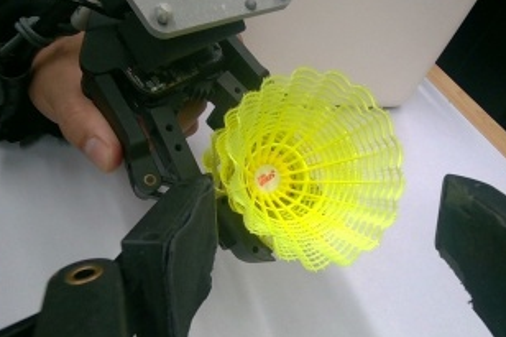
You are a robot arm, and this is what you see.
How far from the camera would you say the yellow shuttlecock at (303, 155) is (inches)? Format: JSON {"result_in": 7}
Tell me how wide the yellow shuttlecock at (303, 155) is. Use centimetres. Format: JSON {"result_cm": 7}
